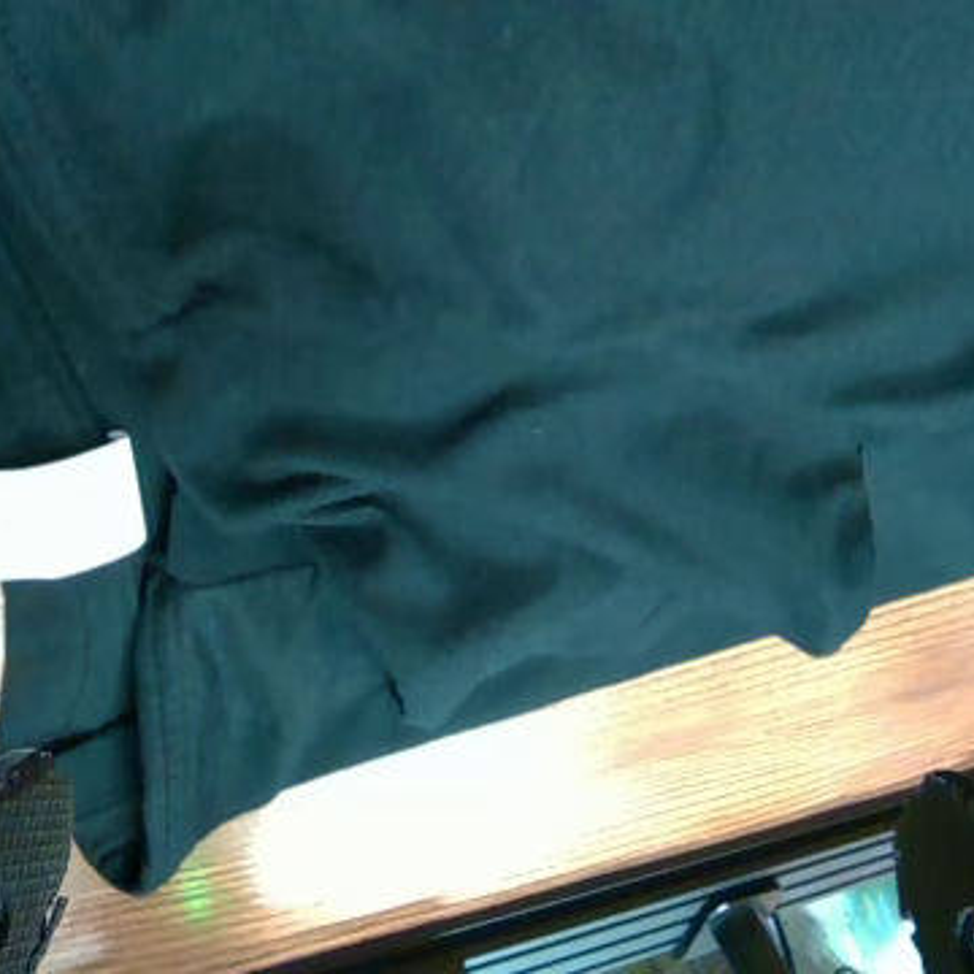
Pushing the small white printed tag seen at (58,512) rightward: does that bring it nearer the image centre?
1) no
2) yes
2

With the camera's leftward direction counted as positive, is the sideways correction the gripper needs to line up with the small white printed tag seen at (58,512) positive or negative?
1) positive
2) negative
1

